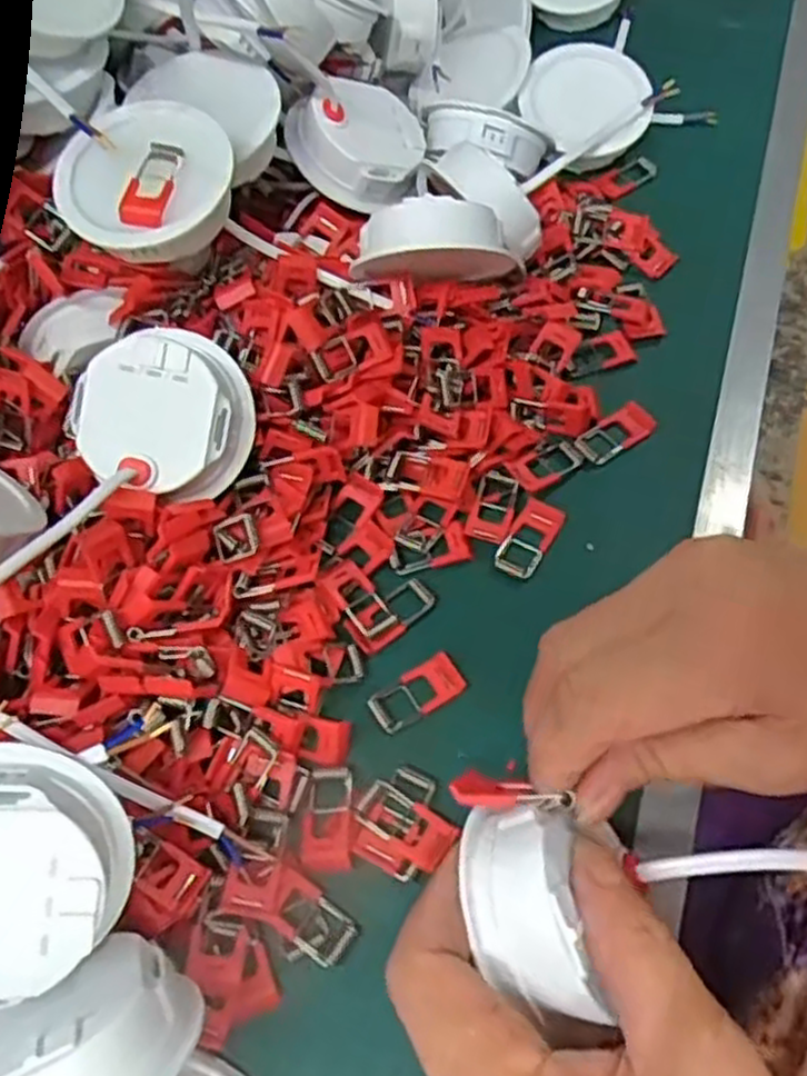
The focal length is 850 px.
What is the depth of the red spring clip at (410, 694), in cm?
33.1
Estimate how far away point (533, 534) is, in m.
0.360
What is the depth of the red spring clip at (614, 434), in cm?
38.6
